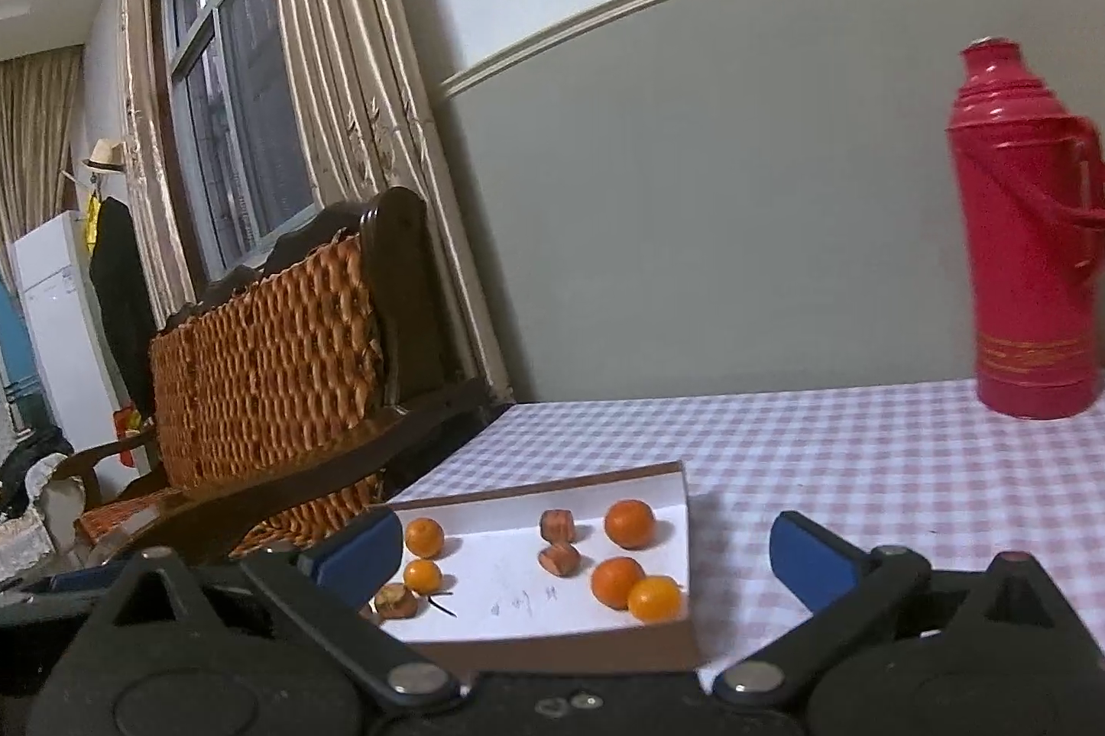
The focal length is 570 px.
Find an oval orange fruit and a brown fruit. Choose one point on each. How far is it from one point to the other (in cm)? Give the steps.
Oval orange fruit: at (654, 598), depth ≈ 35.0 cm
Brown fruit: at (561, 560), depth ≈ 43.7 cm
Difference in the image plane ≈ 6.4 cm
Depth difference = 43.7 - 35.0 = 8.7 cm
Total distance = √(difference in the image plane² + depth difference²) = √(6.4² + 8.7²) = 10.8 cm
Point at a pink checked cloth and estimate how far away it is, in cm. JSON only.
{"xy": [1049, 481], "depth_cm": 34.5}
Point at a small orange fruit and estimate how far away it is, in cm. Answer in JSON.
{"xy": [611, 581], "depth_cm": 37.9}
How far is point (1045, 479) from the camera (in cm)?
35.0
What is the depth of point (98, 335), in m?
2.000
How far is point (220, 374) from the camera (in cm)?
121.8
